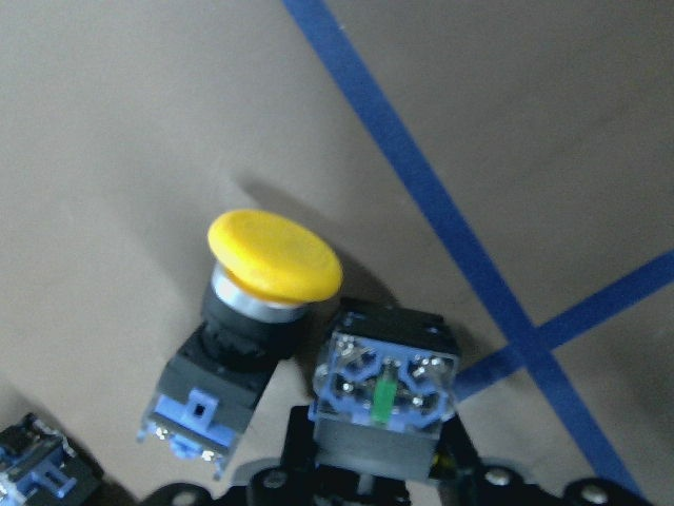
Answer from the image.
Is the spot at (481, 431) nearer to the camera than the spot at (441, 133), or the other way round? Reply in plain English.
The spot at (441, 133), I think.

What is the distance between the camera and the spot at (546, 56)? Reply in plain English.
0.141 metres, roughly.

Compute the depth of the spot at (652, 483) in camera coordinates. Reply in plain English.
Around 0.172 metres.

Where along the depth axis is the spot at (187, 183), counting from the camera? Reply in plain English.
Its depth is about 0.162 metres.

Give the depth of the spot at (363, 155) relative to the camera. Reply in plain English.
That's 0.154 metres.

